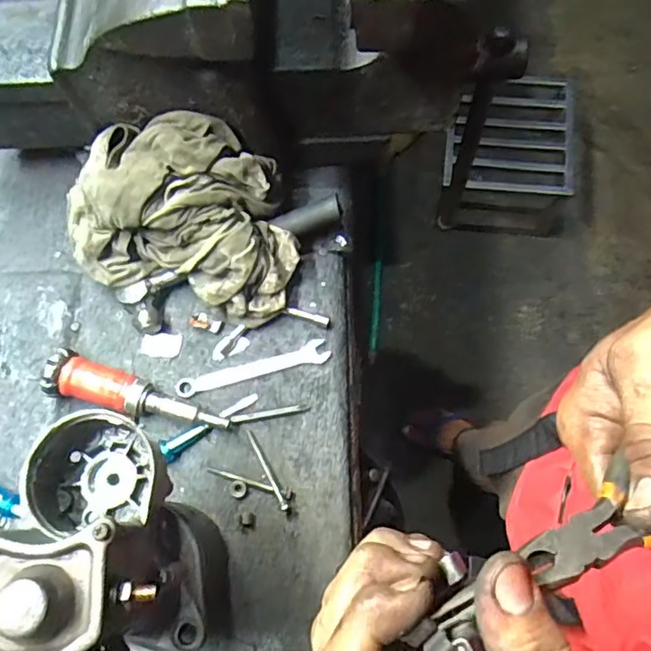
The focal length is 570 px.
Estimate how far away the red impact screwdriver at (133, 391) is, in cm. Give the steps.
Edges: (43, 368), (230, 424)
Real size across the view ~ 19.0 cm
Apparent size = sqrt((230 - 43)**2 + (424 - 368)**2) = 195 px
Distance = focal length * real size / apparent size = 570 * 19.0 / 195 = 55.5 cm
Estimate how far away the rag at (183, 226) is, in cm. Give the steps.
Edges: (69, 238), (295, 238)
Real size across the view ~ 22.1 cm
Apparent size = 295 - 69 = 226 px
Distance = focal length * real size / apparent size = 570 * 22.1 / 226 = 55.7 cm
